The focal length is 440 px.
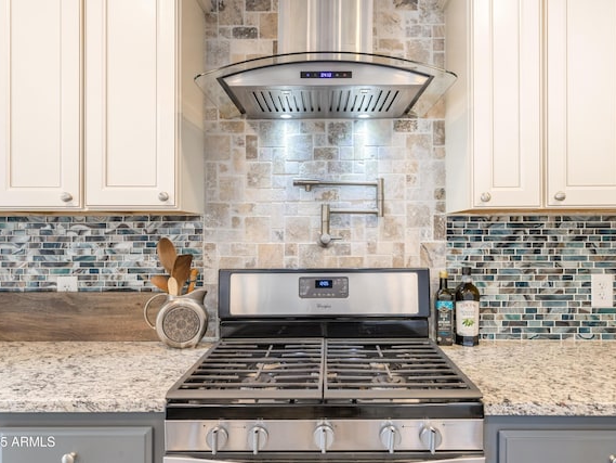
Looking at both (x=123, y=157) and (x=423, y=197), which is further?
(x=423, y=197)

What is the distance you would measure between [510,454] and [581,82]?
1.24m

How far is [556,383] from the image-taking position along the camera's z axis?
4.10ft

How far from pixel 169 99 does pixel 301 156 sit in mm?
579

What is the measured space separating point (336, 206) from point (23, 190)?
1160mm

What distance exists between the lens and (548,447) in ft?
3.72

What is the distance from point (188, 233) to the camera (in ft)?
6.15

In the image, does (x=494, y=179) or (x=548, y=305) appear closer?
(x=494, y=179)

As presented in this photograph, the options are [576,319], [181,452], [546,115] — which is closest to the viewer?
[181,452]

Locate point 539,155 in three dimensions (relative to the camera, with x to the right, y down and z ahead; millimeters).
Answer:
(812, -266, 1499)

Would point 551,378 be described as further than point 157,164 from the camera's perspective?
No

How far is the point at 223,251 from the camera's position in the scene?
1877 millimetres

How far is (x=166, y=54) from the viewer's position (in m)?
1.55

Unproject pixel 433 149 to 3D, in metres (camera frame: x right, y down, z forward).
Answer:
(0.54, -0.35, 1.85)

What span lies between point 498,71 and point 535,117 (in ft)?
0.68

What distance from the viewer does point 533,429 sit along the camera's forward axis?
114 cm

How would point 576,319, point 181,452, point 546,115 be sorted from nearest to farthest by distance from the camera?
point 181,452 → point 546,115 → point 576,319

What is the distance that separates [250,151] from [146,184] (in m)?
0.49

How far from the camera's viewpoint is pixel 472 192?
1.52 m

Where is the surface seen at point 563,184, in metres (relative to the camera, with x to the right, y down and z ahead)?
(0.89, -0.16, 1.49)

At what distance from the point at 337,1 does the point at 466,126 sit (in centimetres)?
64

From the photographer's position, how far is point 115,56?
5.10 feet

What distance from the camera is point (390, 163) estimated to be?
186 centimetres
